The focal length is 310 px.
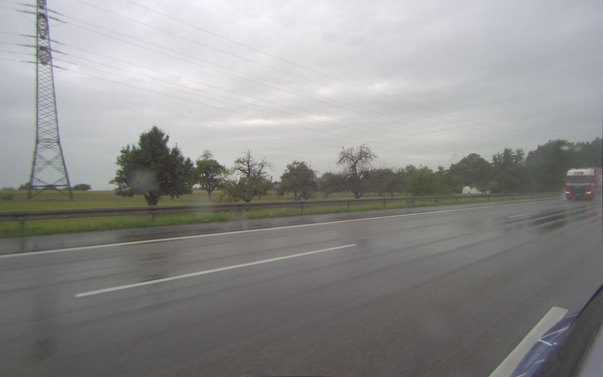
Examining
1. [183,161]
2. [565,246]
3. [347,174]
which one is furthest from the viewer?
[347,174]

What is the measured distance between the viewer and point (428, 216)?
15.5 metres

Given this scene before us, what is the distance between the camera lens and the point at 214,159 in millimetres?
54444

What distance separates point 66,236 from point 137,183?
62.8 ft

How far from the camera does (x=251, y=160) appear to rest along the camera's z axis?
115 ft

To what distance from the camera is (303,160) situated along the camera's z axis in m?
66.9

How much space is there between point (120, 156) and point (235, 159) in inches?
425

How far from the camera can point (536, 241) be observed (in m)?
8.32

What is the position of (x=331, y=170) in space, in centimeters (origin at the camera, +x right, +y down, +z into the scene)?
(528, -212, 4829)

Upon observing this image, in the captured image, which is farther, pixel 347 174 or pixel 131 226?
pixel 347 174

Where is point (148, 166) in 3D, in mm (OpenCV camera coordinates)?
(-13559, -1612, 28378)

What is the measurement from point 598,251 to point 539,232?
2776 mm

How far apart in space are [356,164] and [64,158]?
50.9 m

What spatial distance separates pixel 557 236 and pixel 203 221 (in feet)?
40.4

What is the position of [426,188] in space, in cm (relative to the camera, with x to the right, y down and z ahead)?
(2431, 66, 5867)

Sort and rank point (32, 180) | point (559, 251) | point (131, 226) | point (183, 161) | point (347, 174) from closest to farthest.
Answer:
point (559, 251) < point (131, 226) < point (183, 161) < point (347, 174) < point (32, 180)

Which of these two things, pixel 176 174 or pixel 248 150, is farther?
pixel 248 150

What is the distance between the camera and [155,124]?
95.2 ft

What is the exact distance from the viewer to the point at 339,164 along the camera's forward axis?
47966mm

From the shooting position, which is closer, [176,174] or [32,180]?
[176,174]

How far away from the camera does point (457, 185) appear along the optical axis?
63372mm

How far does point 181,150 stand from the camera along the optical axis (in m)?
31.0

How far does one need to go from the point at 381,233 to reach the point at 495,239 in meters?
3.06
